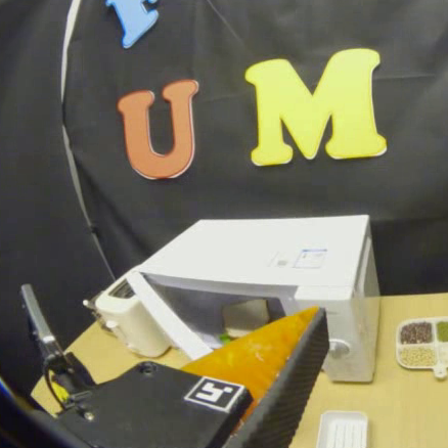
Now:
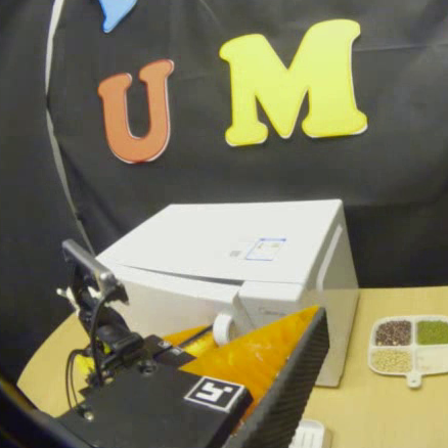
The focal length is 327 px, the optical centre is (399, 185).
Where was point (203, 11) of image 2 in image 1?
[227, 33]
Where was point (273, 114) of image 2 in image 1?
[298, 136]
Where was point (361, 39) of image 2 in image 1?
[380, 68]
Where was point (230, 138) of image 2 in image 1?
[256, 158]
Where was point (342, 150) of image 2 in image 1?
[363, 170]
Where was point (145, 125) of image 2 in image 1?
[169, 142]
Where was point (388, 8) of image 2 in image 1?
[404, 39]
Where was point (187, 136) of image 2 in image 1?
[212, 155]
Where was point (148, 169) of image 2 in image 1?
[171, 185]
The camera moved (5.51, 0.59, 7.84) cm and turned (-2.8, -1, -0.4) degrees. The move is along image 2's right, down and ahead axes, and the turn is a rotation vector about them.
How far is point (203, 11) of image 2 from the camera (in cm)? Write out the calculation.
In image 1: (227, 33)
Lens distortion: too large to triangulate
Depth ≈ 61.2 cm
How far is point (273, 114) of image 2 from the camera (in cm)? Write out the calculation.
In image 1: (298, 136)
Lens distortion: too large to triangulate
Depth ≈ 71.0 cm
